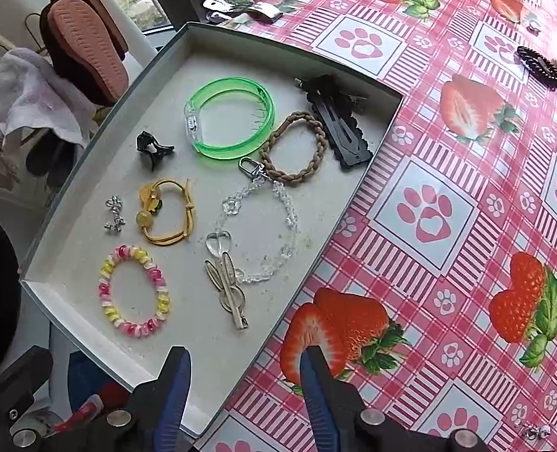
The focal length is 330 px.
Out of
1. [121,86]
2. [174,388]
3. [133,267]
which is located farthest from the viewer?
[121,86]

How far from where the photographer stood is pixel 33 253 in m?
0.23

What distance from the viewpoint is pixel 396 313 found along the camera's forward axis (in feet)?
0.72

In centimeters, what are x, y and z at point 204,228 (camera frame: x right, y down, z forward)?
(-5.6, 0.2, 24.4)

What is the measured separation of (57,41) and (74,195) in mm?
294

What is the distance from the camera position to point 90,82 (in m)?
0.44

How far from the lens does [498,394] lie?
0.640 feet

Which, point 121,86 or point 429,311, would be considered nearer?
point 429,311

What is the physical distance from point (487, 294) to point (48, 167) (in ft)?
2.82

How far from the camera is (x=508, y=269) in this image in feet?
0.71

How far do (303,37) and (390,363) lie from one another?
0.989 ft

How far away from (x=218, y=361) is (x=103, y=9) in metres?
0.62

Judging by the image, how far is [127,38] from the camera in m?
0.56

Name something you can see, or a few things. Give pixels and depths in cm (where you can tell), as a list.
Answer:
- pink-yellow bead bracelet (134,297)
- strawberry tablecloth (490,229): 22.7 cm
- grey tray (76,208): 25.8 cm
- yellow hair tie (164,217)
- braided brown band (295,148)
- clear bead chain (260,235)

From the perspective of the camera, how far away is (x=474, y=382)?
0.660 ft

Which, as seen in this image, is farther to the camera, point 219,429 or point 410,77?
point 410,77

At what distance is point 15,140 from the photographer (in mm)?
373

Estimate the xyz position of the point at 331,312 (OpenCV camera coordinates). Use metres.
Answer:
(0.038, 0.061, 0.227)
